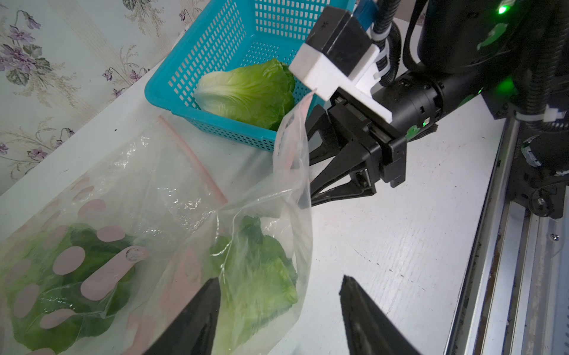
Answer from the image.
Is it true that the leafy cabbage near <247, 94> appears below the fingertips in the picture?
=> No
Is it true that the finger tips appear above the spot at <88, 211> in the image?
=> No
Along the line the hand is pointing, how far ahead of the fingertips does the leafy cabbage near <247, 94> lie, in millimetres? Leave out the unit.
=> 268
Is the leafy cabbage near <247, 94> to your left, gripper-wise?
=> Yes
